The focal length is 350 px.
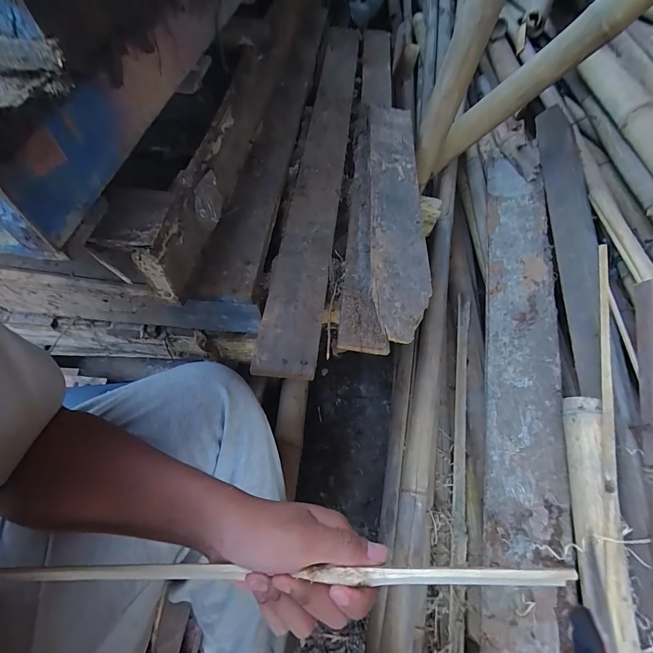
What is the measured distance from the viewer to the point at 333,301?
50.2 cm

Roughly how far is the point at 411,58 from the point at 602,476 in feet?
3.616

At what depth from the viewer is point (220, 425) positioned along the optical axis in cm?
41.5

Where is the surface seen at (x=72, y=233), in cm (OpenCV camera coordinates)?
(-23.5, -8.7, 32.5)

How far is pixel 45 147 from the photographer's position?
0.290 m

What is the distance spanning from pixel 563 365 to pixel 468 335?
7.69 inches

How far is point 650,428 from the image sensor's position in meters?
0.487

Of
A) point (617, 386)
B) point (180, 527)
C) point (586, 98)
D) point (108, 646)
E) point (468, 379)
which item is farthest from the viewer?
point (586, 98)

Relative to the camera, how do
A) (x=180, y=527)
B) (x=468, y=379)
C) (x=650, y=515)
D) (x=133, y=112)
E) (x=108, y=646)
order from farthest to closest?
(x=468, y=379) > (x=650, y=515) > (x=133, y=112) > (x=108, y=646) > (x=180, y=527)

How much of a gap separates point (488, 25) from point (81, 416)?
0.839m

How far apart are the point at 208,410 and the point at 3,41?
35.1 cm

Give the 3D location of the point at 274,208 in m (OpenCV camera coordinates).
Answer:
(-0.081, -0.185, 0.549)

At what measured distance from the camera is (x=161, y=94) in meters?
0.430

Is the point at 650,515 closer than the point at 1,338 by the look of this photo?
No

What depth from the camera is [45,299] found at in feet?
1.772

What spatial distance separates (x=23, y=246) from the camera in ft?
1.037

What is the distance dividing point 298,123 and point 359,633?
100.4 cm

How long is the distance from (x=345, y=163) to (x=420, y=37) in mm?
1150

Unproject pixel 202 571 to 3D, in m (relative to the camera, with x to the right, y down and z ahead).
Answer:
(-0.091, 0.180, 0.258)

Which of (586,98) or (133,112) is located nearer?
(133,112)

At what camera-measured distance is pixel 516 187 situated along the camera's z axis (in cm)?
81.6

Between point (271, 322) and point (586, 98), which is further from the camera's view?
point (586, 98)

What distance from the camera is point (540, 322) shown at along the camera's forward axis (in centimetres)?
65.0
